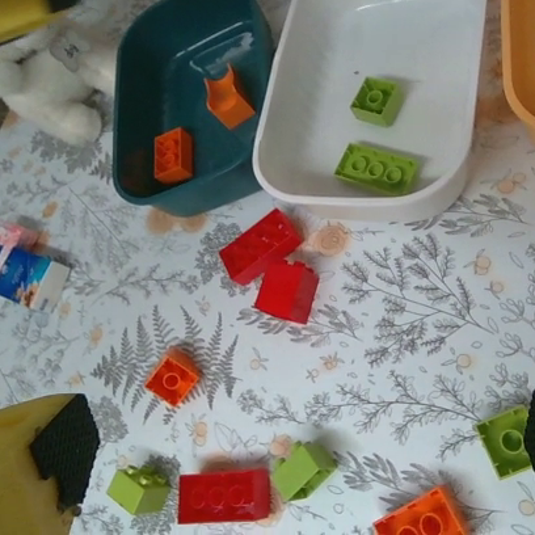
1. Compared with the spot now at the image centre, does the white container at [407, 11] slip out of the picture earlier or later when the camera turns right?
Later
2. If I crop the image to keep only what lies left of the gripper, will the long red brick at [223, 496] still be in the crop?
Yes
